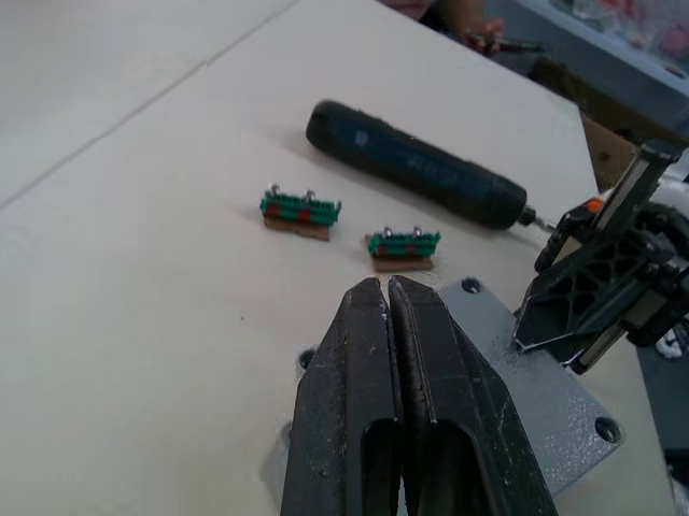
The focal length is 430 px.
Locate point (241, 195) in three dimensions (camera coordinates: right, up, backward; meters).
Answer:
(-0.065, 0.038, -0.265)

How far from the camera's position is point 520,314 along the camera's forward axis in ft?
0.54

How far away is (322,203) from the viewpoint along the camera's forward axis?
26.3 centimetres

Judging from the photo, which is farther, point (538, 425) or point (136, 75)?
point (136, 75)

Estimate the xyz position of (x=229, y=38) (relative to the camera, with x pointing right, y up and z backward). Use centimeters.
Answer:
(-10.6, 20.0, -38.5)

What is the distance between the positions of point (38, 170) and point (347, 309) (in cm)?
22.9

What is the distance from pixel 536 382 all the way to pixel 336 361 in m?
0.11

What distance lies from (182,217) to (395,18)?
480 mm

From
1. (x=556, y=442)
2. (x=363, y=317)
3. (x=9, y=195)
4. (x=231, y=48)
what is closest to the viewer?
(x=363, y=317)

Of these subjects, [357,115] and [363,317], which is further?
[357,115]

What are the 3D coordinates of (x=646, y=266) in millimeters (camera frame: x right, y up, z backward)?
(116, -4, -161)

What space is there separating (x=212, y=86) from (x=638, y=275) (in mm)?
307

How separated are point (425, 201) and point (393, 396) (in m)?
0.28

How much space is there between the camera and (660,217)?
175 mm

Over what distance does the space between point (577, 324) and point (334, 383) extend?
5.07 inches

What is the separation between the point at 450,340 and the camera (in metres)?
0.07

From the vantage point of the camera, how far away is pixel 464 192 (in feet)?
1.00

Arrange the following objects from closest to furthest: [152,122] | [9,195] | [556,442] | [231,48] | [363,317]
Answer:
[363,317] → [556,442] → [9,195] → [152,122] → [231,48]

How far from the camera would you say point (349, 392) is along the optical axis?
0.199ft

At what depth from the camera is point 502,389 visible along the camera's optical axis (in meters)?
0.07

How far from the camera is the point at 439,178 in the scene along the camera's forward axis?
0.998 feet

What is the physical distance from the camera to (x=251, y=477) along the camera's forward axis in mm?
168

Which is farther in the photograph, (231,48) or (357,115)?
(231,48)
